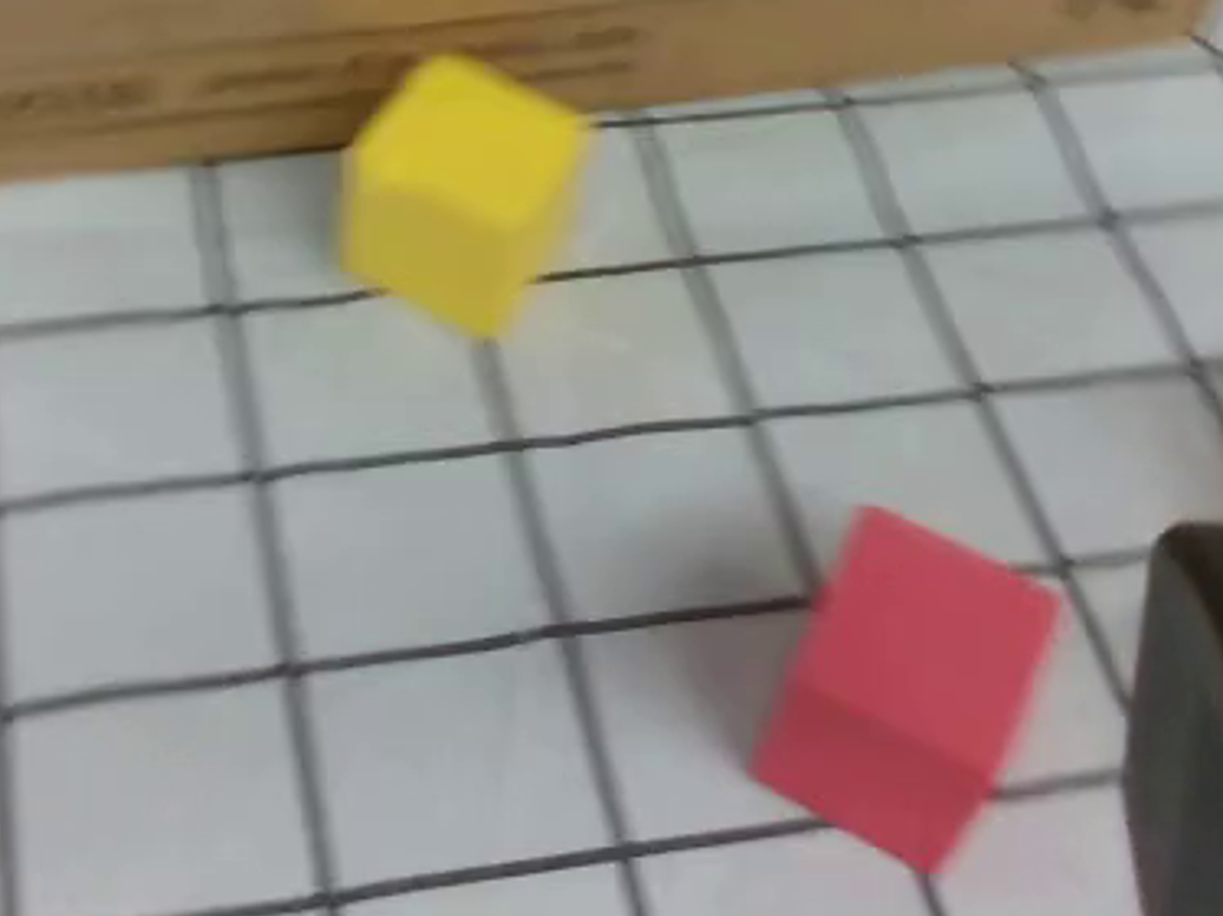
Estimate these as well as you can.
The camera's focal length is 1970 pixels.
- Which should a helper touch first if told to work through the objects from right to left in this photo, the red block at (x=917, y=662) or the yellow cube at (x=459, y=171)?
- the red block
- Which direction, left or right from the camera's perspective, does the yellow cube at (x=459, y=171) travel if someone pushes it directly away from the red block at (x=917, y=662)?
- left
